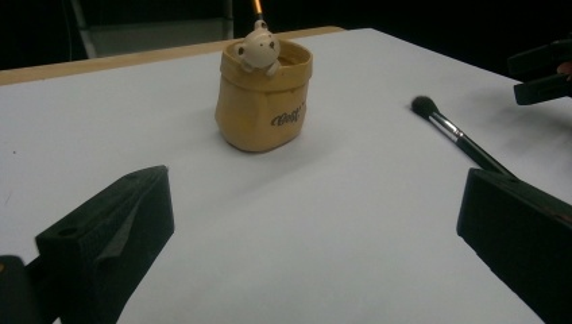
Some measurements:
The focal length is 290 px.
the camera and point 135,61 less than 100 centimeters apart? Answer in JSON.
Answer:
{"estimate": true}
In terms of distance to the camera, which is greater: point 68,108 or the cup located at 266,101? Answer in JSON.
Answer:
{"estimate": "point 68,108"}
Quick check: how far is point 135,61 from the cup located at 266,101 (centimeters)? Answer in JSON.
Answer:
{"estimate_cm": 31.4}
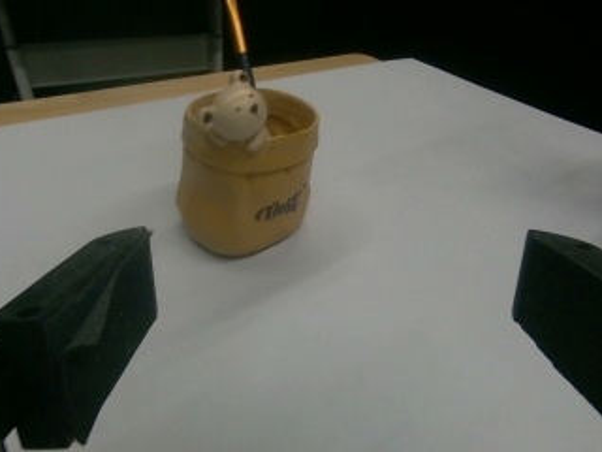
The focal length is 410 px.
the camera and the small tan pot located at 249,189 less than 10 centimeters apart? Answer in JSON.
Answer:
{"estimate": false}
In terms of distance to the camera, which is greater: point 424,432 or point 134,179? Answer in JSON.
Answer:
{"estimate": "point 134,179"}
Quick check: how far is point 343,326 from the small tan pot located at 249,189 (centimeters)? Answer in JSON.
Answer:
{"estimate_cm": 8.9}
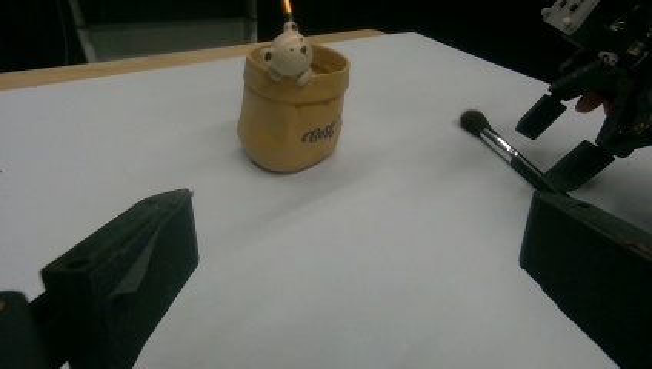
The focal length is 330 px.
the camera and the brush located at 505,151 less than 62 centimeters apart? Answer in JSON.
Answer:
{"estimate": true}
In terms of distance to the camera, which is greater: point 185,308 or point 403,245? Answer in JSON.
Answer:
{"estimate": "point 403,245"}
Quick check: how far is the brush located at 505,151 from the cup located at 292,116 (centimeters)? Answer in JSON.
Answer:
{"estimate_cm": 20.9}
